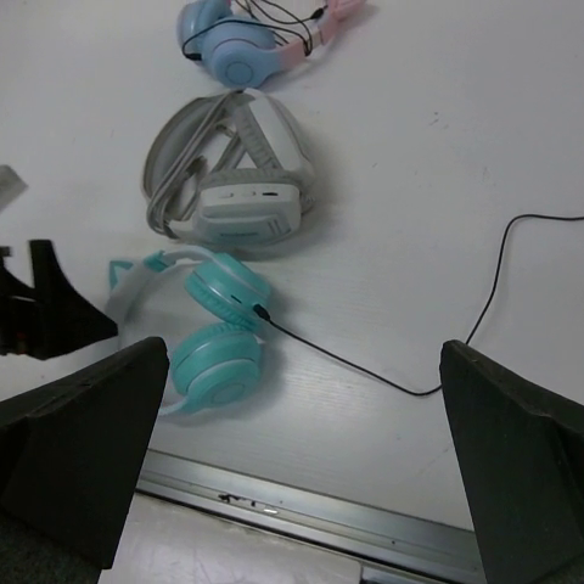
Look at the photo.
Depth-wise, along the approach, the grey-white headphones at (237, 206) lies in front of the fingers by 0.27 metres.
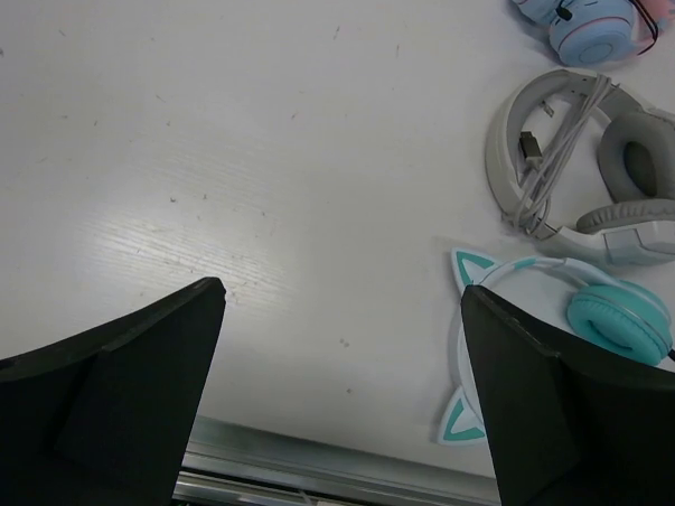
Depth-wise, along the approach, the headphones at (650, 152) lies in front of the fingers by 0.25 metres.
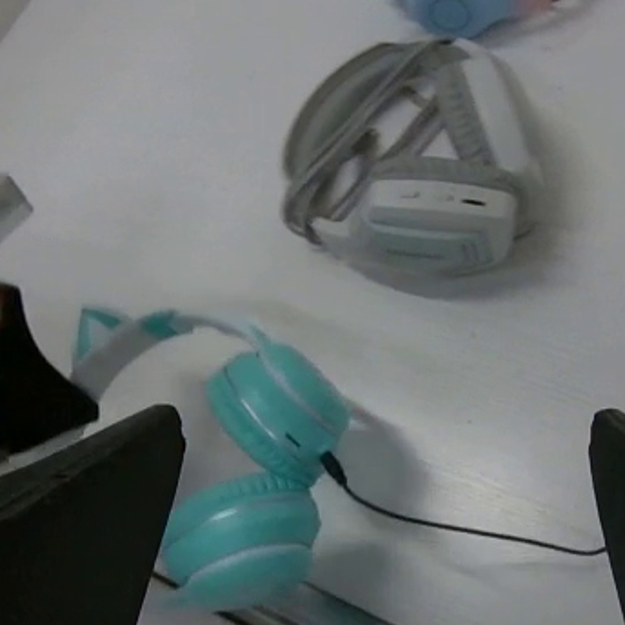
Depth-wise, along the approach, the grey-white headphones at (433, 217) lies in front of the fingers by 0.26 metres.
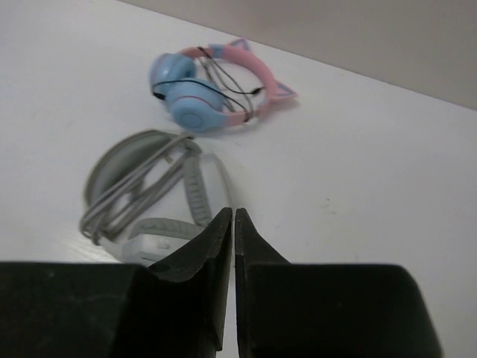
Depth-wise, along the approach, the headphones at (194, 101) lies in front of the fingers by 0.27 metres.
